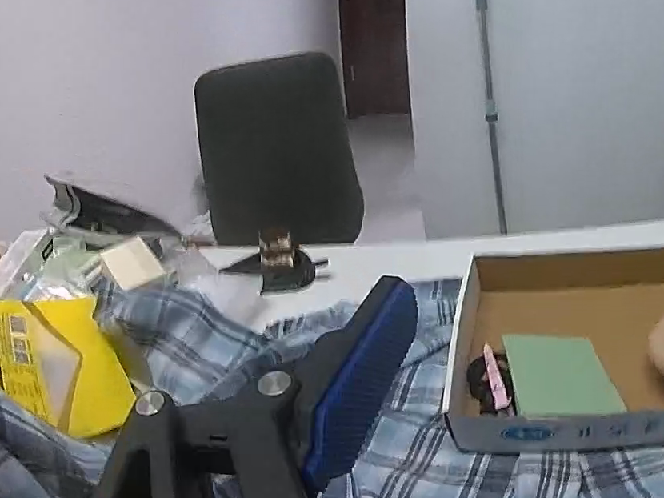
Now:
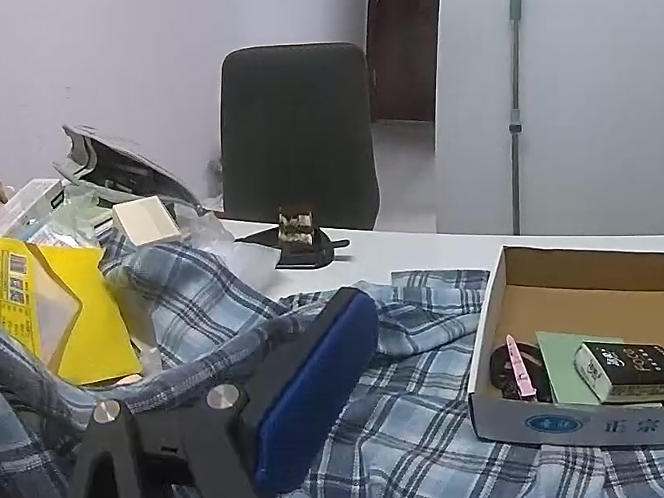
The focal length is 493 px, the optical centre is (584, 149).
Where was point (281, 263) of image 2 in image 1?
[265, 289]
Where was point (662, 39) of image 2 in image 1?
[631, 16]
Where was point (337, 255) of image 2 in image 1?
[317, 274]
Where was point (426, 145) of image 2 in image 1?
[405, 139]
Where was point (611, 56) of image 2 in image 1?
[581, 37]
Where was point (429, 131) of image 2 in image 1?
[407, 126]
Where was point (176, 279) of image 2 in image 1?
[165, 322]
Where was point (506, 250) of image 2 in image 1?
[476, 259]
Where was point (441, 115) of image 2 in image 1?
[417, 111]
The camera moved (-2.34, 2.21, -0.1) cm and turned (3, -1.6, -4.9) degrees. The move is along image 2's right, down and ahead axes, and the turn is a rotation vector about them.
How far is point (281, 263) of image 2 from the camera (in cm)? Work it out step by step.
In image 1: (265, 289)
Lens distortion: too large to triangulate
Estimated depth ≈ 41.0 cm
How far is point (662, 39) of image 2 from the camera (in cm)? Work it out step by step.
In image 1: (631, 16)
Lens distortion: small
Corrected for the turn = (631, 16) rotated by (-3, 1.6, 4.9) degrees = (654, 48)
Parallax in y = 48 − 39 = 9 px, too small to triangulate
Estimated depth ≈ 144.3 cm
